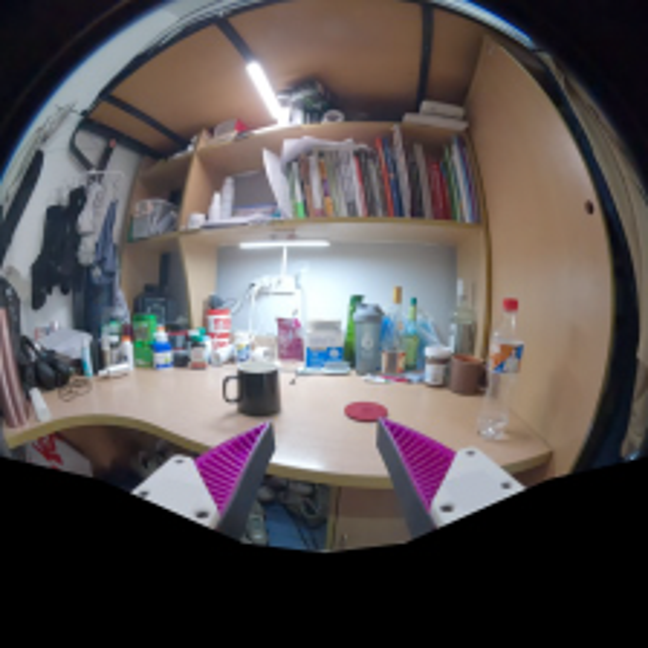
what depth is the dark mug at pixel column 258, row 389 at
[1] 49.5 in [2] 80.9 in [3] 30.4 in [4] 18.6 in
4
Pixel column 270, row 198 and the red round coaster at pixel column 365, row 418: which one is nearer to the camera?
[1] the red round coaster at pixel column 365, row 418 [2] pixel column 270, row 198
1
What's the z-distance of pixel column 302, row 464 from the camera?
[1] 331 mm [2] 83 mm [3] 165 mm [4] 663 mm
1
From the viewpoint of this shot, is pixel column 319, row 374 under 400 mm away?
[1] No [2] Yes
1
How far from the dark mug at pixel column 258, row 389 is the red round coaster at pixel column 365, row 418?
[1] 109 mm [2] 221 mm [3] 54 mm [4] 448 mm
2
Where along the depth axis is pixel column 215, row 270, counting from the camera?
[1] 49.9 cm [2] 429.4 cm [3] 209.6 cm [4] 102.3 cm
4
